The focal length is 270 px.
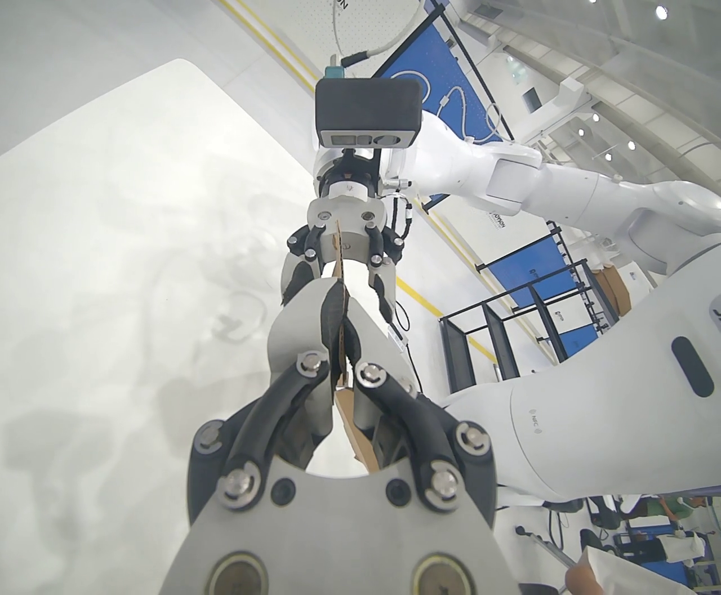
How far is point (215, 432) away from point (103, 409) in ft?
0.72

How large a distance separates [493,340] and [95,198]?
6.868ft

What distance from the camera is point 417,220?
9.917ft

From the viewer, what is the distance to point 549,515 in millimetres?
2443

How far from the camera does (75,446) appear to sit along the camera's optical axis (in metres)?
0.19

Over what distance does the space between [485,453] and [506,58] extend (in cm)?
650.7

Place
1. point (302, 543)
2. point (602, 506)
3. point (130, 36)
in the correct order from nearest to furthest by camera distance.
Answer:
point (302, 543), point (130, 36), point (602, 506)

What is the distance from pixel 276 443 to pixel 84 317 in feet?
0.86

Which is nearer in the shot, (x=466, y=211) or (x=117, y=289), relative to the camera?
(x=117, y=289)

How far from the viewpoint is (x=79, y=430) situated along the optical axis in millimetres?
193

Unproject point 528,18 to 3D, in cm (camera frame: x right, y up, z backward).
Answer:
(312.2, 482.1, -405.0)

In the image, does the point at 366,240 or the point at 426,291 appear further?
the point at 426,291

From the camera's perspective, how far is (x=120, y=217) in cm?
27.8

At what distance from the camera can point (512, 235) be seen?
3408mm

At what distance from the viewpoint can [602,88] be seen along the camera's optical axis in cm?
370.3

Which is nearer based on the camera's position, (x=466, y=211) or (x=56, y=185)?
(x=56, y=185)

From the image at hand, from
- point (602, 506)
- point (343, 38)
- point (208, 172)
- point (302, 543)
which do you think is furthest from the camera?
point (602, 506)

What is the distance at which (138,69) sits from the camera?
44.29 inches

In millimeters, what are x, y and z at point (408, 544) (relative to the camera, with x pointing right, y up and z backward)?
(12, -46, -49)

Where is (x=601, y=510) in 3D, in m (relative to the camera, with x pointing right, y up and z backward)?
(3.529, -2.847, -3.296)

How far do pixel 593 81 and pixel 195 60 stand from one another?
5735 millimetres

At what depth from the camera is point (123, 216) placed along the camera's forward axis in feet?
0.92

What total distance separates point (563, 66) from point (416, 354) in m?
5.77
